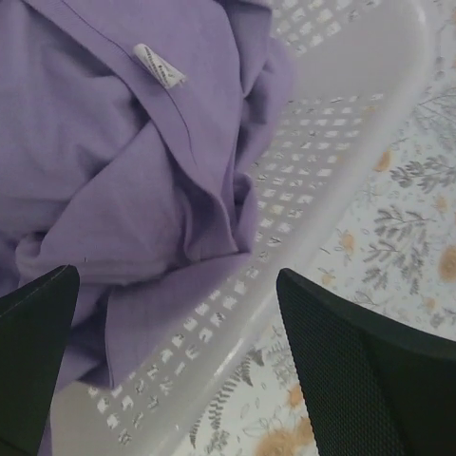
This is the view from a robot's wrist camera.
**Question:** Does the cloth at pixel (38, 154) appear somewhere other than right of the photo's centre?
**Answer:** Yes

**Question:** Scanning the photo from its right edge to its left, does the centre come after or before the cloth at pixel (38, 154)?
**Answer:** Before

